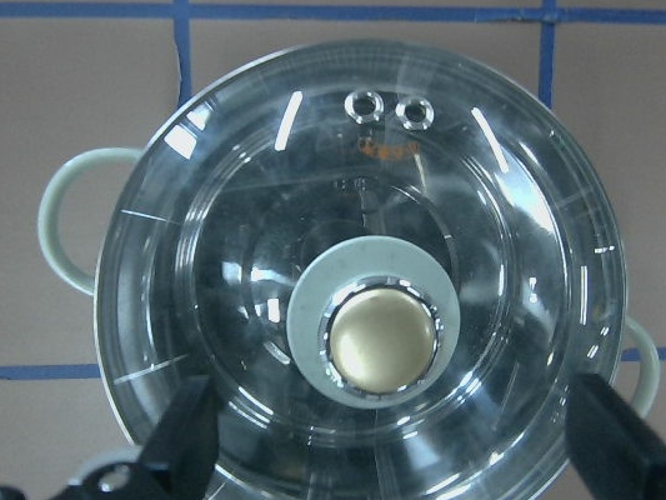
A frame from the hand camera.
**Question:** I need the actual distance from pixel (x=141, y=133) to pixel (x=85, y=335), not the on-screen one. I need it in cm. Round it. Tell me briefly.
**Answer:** Measured point to point, pixel (x=141, y=133) and pixel (x=85, y=335) are 14 cm apart.

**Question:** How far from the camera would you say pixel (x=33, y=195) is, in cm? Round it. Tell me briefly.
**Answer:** Along the camera's viewing axis, pixel (x=33, y=195) is 39 cm out.

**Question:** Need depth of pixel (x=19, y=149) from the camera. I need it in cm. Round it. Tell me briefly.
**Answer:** The distance between the lens and pixel (x=19, y=149) is 39 cm.

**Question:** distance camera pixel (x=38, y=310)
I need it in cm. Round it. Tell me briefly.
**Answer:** The distance from the camera to pixel (x=38, y=310) is 40 cm.

